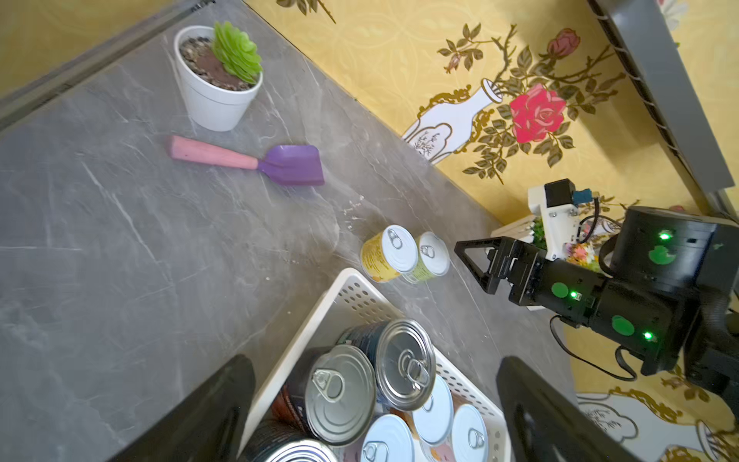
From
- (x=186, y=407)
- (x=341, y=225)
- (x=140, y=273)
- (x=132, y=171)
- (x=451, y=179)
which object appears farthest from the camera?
(x=451, y=179)

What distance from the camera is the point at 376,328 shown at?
29.0 centimetres

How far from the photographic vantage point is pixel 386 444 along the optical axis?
0.942ft

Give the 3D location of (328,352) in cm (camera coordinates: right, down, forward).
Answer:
(-3.9, 11.2, 24.0)

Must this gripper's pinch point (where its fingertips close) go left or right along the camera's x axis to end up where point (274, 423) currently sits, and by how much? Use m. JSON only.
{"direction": "left", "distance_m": 0.096}

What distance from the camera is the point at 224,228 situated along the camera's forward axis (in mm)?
329

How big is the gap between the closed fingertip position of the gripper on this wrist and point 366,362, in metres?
0.181

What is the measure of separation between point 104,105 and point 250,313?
0.286m

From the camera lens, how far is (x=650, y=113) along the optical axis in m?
0.462

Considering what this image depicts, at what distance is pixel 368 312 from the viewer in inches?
14.46

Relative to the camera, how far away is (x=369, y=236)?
0.464 m

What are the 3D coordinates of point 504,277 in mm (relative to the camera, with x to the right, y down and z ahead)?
(154, 58, 300)

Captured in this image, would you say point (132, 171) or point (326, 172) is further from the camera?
point (326, 172)

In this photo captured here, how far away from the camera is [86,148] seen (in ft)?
0.910

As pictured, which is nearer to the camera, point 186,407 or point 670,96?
point 186,407

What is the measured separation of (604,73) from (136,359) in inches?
31.24

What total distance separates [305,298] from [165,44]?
395 mm

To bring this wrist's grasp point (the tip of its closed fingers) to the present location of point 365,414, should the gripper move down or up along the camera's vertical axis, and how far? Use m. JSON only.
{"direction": "down", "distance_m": 0.116}

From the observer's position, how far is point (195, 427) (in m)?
0.070

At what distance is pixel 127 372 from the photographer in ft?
0.777

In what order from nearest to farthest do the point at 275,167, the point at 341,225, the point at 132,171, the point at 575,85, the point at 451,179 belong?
the point at 132,171 < the point at 275,167 < the point at 341,225 < the point at 575,85 < the point at 451,179

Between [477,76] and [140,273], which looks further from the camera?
[477,76]

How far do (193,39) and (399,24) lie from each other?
0.352 m

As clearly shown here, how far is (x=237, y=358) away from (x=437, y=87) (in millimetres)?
598

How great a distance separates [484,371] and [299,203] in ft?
1.517

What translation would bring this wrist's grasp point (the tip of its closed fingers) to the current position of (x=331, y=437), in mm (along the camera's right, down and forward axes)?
(-33, 118, 122)

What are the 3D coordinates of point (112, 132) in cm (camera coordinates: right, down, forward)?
(-29.8, -9.9, 29.6)
